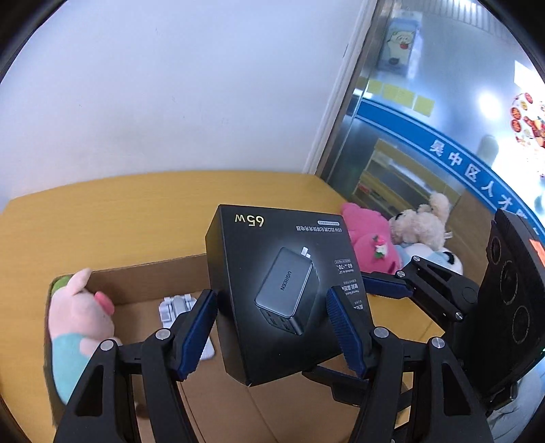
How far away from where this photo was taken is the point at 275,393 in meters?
0.244

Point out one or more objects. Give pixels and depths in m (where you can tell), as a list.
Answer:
- black charger box (282, 293): 0.102 m
- pink pig plush (78, 317)
- beige dog plush (418, 225): 0.472 m
- open cardboard carton (146, 272): 0.266 m
- yellow table (136, 211): 0.457 m

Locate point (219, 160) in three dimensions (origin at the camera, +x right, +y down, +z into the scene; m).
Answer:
(-0.193, -0.275, 0.712)

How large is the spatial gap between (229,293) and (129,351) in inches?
2.21

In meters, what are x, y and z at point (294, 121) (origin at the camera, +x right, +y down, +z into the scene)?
(0.084, -0.451, 0.737)

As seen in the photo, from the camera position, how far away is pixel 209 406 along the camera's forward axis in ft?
0.670

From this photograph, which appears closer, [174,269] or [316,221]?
[316,221]

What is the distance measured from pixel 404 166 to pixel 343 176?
325 mm

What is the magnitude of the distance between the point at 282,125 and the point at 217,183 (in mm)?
343

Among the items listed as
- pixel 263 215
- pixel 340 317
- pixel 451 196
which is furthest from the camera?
pixel 451 196

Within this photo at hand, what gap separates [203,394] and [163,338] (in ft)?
0.775

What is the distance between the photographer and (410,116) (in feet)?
1.873

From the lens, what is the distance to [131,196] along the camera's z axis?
49.4cm

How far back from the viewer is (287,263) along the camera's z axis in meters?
0.112

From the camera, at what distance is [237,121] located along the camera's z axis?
25.07 inches

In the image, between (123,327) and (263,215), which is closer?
(263,215)

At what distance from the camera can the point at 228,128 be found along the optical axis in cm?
64.0

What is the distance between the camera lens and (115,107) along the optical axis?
0.391 m
